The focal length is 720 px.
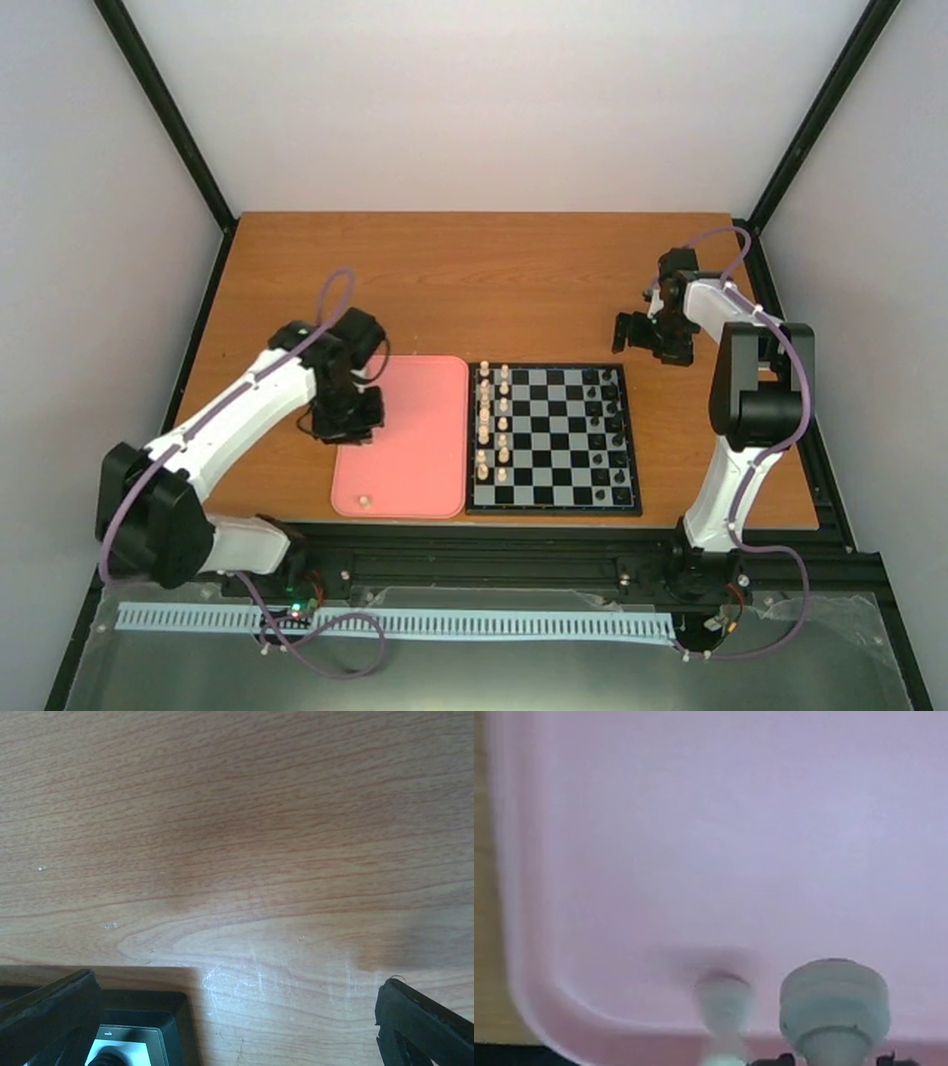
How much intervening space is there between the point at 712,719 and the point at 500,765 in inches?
2.05

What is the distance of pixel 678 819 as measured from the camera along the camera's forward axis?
0.189 m

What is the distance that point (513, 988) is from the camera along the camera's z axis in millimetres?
203

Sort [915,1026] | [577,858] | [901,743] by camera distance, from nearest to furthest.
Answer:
[901,743] → [577,858] → [915,1026]

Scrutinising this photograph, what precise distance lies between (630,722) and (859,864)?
0.230ft

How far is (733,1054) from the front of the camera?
196mm

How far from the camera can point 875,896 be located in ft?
0.650

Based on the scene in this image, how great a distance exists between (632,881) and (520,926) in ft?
0.098

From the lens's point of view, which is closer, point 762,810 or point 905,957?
point 762,810

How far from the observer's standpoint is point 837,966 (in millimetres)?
105

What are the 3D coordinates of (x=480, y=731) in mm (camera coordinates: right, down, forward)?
(-55, -38, 181)

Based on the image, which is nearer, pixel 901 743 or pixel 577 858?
pixel 901 743

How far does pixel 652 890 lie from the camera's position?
0.200 metres

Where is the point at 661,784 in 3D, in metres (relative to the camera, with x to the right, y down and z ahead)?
(-0.012, -0.026, 0.184)

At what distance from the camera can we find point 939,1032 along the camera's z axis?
0.732ft

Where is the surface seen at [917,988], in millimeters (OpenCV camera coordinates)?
(63, 31, 214)

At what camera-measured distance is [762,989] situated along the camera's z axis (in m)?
0.216

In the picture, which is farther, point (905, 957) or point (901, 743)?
point (905, 957)

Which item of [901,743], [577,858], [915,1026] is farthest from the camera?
[915,1026]

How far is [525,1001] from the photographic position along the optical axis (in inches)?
8.09

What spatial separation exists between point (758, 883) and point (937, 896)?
5.1 centimetres

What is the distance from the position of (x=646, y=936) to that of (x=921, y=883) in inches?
3.09
